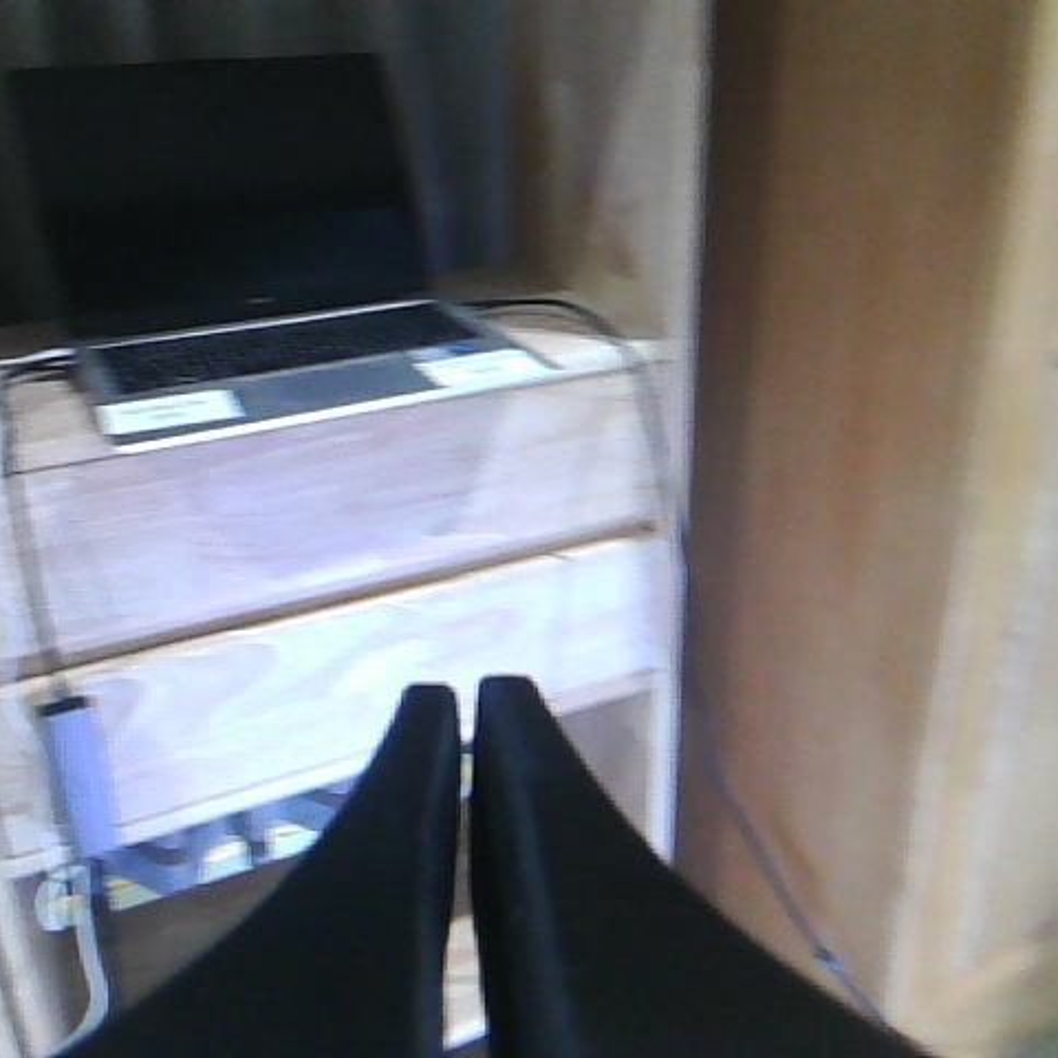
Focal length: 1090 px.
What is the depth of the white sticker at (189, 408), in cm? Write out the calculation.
Real size ~ 8.7 cm
Edge pixels: (101, 421), (239, 402)
Apparent size = sqrt((239 - 101)**2 + (421 - 402)**2) = 139 px
Distance from the camera = focal length * real size / apparent size = 1090 * 8.7 / 139 = 68.2 cm
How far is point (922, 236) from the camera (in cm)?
78.5
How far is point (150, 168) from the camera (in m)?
0.88
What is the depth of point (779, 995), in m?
0.06
